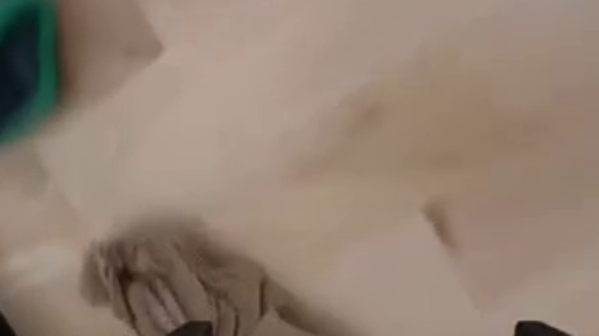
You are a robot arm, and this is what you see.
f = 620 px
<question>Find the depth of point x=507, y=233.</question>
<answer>around 20.2 cm</answer>
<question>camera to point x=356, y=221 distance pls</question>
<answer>around 21.2 cm</answer>
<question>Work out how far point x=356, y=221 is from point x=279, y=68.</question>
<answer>around 5.7 cm</answer>
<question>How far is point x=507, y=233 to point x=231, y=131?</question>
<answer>around 9.8 cm</answer>
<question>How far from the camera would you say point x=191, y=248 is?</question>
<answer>around 22.6 cm</answer>
